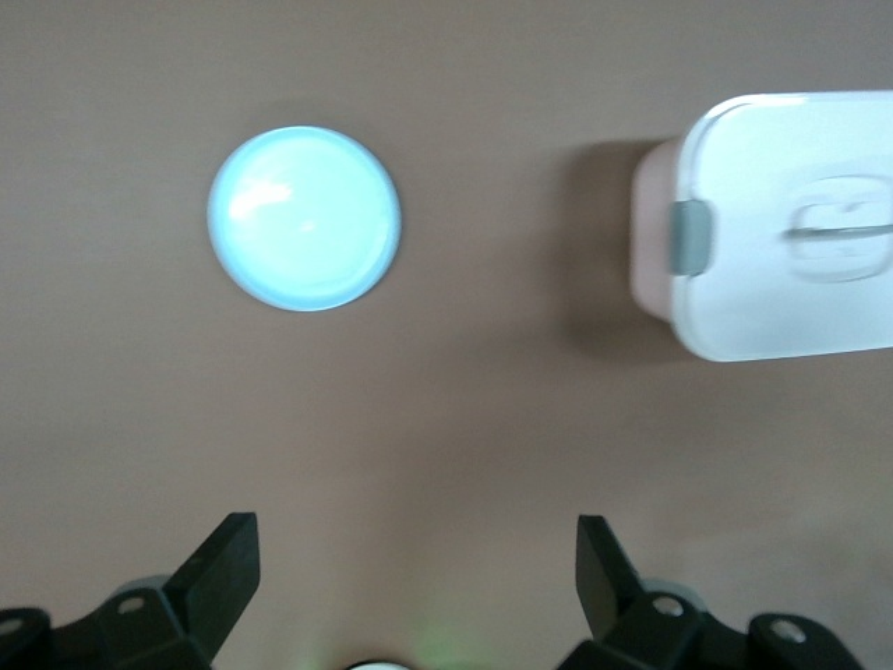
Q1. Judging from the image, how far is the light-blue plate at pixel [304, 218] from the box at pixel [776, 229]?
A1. about 45.6 cm

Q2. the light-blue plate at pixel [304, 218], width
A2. about 19.6 cm

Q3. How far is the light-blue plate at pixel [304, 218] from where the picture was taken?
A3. about 56.5 cm

